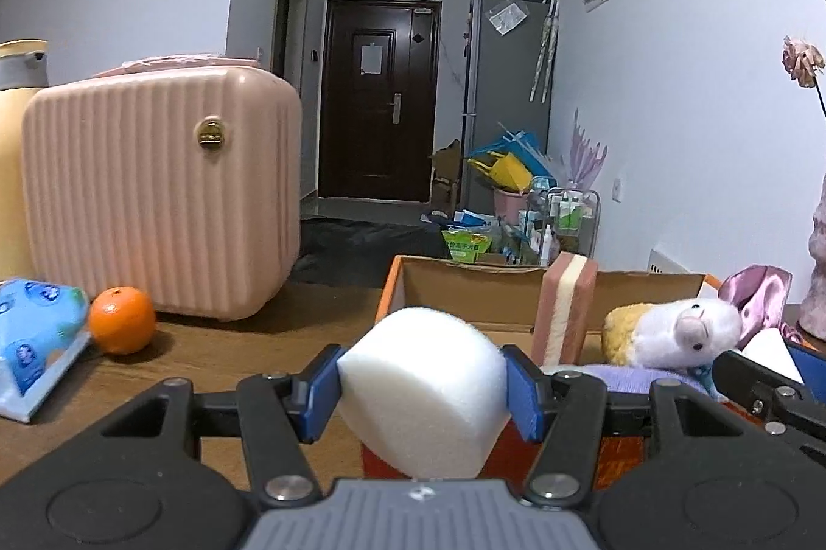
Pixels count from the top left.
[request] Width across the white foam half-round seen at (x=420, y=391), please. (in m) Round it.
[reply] 0.05 m
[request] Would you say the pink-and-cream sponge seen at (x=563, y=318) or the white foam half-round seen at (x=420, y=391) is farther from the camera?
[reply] the pink-and-cream sponge
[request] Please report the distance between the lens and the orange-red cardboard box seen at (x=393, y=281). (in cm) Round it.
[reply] 36 cm
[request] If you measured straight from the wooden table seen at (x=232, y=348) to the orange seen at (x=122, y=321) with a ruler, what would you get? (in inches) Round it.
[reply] 4 in
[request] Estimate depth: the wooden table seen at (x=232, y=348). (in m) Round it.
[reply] 0.37 m
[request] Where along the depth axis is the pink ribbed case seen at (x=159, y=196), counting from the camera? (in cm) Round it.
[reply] 36 cm
